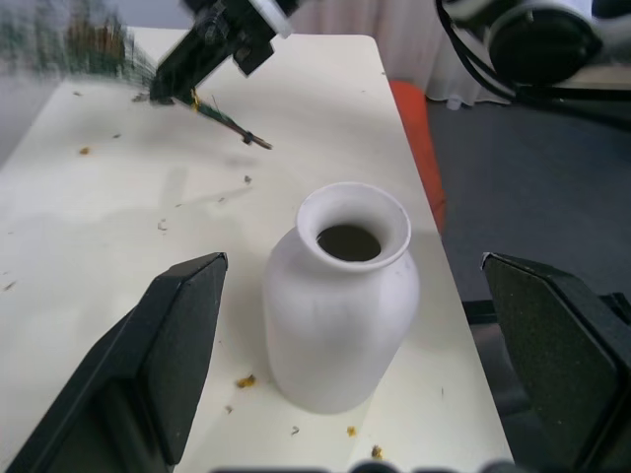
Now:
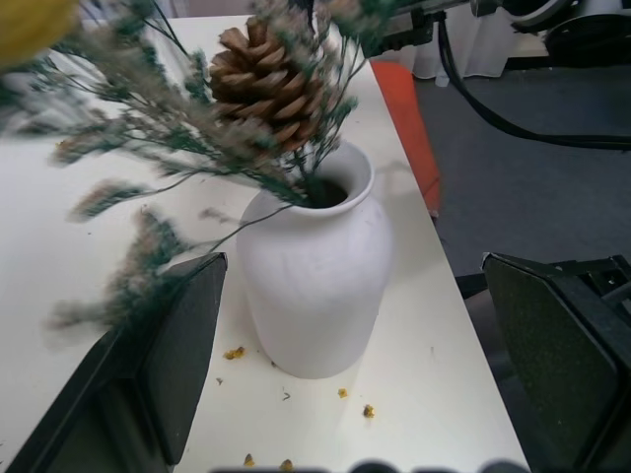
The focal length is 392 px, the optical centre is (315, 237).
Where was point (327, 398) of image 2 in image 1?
[336, 435]
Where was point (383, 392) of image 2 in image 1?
[390, 433]
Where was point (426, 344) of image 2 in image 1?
[436, 386]
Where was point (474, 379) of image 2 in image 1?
[482, 427]
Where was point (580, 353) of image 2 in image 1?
on the gripper
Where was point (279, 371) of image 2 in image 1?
[289, 403]
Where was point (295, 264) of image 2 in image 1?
[324, 312]
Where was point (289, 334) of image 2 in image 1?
[307, 374]
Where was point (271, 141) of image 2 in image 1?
moved
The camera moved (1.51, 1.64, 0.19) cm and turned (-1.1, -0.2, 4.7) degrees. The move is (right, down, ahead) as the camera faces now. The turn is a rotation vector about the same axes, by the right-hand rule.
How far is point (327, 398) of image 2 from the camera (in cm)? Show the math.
Match in image 1: (336, 435)
Lens distortion: small
Without the rotation = (336, 435) rotated by (1.1, 0.2, -4.7) degrees = (353, 423)
Shift in x = 353 - 327 = 26 px
Pixels from centre = 353 - 315 = 38 px
Depth = (focal length · move right - pixels from centre · move ahead) / shift = (392 · 1.51 - 38 · 0.19) / 26 = (591.92 - 7.22) / 26 = 584.7 / 26 = 22.5 cm
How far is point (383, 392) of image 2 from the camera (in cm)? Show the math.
Match in image 1: (390, 433)
Lens distortion: small
Without the rotation = (390, 433) rotated by (1.1, 0.2, -4.7) degrees = (406, 417)
Shift in y = 417 - 392 = 25 px
Pixels from centre = 417 - 237 = 180 px
Depth = (focal length · move down - pixels from centre · move ahead) / shift = (392 · 1.64 - 180 · 0.19) / 25 = (642.88 - 34.2) / 25 = 608.68 / 25 = 24.3 cm
